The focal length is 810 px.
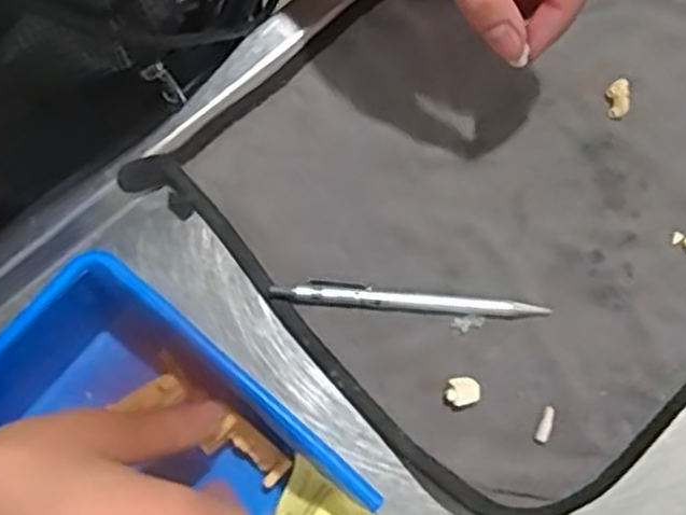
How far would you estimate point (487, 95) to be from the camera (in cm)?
42.9

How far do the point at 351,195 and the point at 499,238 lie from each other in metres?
0.078

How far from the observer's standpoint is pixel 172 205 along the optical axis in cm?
42.0

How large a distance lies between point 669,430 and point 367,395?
14.8 centimetres

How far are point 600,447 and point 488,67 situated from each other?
201mm

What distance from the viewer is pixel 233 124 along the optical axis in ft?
1.398

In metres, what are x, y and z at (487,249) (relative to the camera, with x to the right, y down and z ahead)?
(0.073, -0.004, 0.410)

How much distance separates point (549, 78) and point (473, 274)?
0.116 meters

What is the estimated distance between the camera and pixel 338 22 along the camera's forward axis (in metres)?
0.438

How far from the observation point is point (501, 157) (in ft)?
1.386

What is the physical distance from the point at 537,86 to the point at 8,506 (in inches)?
12.59

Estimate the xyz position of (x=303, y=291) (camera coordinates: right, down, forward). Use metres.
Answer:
(-0.020, 0.017, 0.403)

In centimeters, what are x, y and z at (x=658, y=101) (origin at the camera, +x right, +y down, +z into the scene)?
(16.5, -8.1, 42.5)

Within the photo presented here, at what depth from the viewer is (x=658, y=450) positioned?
0.395 meters

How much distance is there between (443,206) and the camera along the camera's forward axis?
1.361 ft

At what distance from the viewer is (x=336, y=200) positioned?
41.5 cm

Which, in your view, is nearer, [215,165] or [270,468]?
[270,468]

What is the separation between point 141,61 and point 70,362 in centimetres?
14.5

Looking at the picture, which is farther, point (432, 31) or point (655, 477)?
point (432, 31)

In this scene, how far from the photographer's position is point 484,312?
40.2 cm
